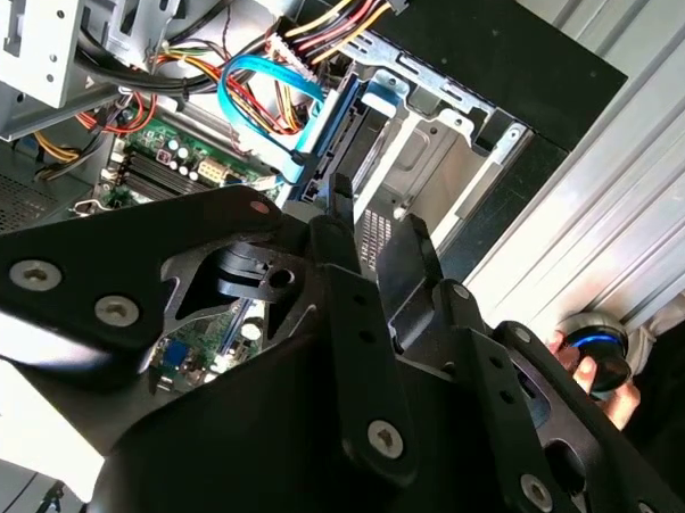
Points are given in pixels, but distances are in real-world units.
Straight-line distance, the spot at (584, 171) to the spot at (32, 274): 16 in.
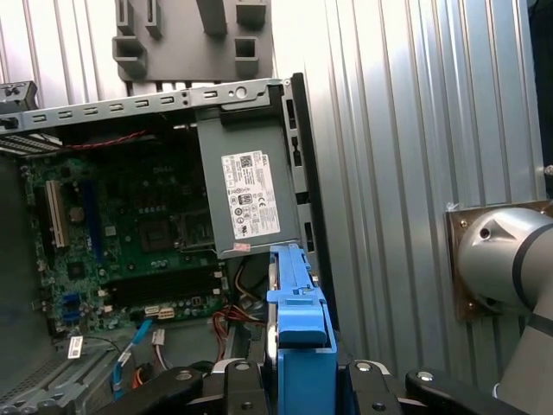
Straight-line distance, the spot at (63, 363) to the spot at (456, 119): 24 in.
